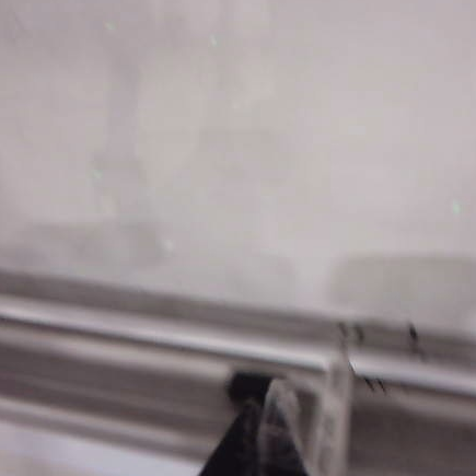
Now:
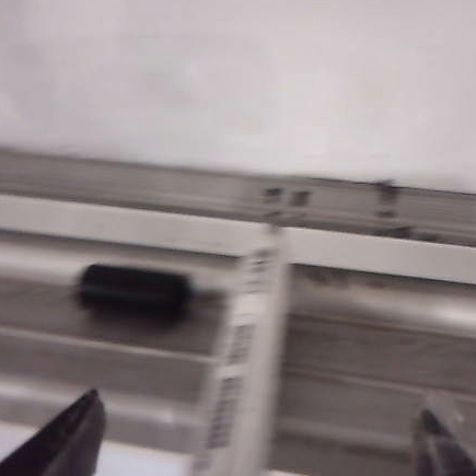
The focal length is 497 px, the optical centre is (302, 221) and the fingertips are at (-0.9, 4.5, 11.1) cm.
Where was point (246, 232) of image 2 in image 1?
[325, 349]
